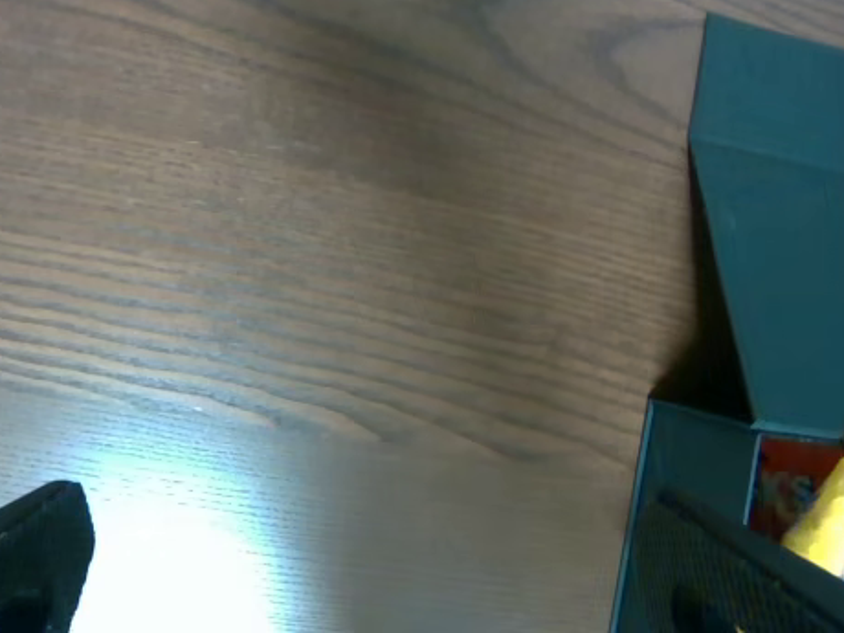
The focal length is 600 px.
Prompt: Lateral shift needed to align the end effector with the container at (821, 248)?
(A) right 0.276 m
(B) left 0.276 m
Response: (A) right 0.276 m

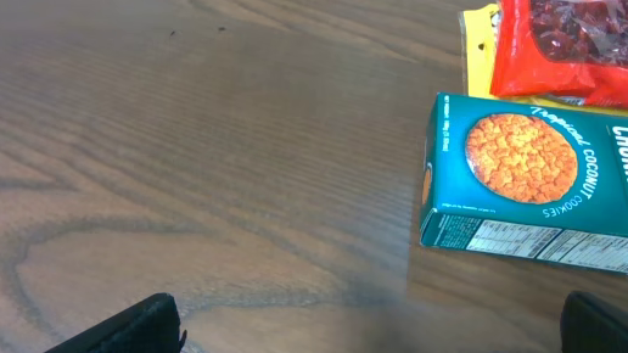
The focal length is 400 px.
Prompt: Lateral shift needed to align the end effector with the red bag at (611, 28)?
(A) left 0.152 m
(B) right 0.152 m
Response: (B) right 0.152 m

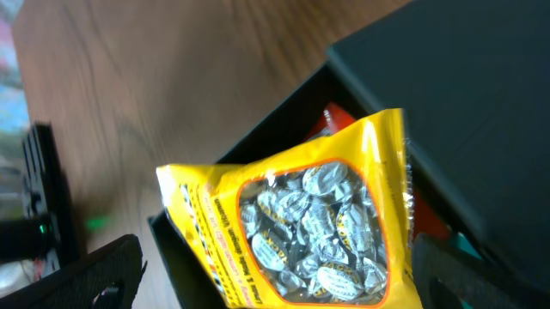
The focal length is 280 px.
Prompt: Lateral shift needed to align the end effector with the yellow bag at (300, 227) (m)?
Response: Right 0.015 m.

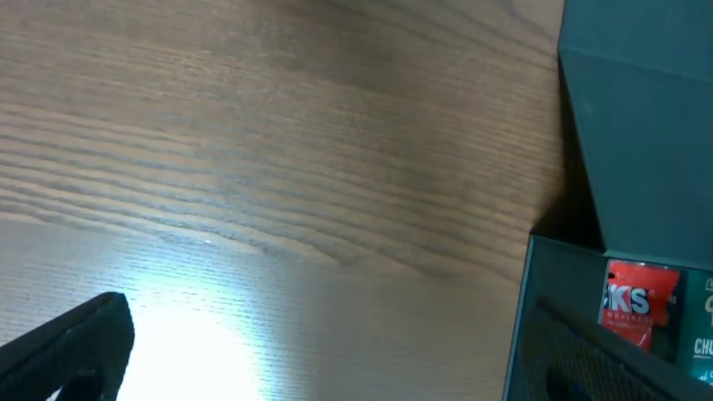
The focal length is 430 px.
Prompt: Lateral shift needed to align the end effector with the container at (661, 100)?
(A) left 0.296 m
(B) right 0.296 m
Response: (B) right 0.296 m

